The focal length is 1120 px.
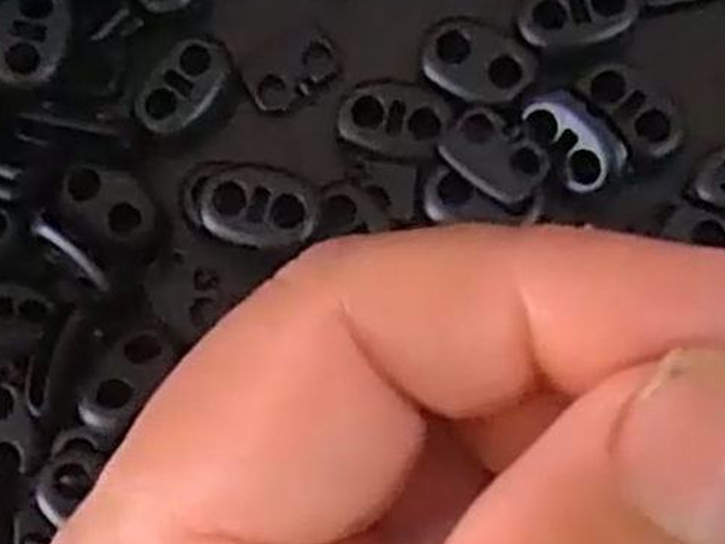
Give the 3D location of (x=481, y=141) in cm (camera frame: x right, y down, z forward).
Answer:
(2.0, -2.2, 19.5)

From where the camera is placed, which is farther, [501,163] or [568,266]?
[501,163]

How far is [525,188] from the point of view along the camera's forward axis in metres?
0.194

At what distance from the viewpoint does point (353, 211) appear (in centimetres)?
19.7

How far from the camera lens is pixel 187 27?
0.703 ft

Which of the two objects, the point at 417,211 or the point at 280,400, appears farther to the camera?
the point at 417,211

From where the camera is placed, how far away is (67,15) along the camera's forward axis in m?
0.203

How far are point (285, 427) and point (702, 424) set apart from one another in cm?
3.4

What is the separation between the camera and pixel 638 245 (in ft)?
0.324

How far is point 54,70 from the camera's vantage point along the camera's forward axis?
0.659 feet

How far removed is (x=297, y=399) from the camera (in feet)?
0.311

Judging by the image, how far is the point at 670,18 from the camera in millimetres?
211

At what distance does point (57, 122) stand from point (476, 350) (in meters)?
0.125

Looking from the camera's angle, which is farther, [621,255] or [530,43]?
[530,43]

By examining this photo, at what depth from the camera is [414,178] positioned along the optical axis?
0.200 meters

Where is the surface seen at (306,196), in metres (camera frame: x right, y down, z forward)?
(-0.010, -0.013, 0.190)

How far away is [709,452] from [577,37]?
125mm

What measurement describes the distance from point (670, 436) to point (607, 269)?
15 mm

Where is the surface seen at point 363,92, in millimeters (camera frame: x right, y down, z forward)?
(0, -32, 201)
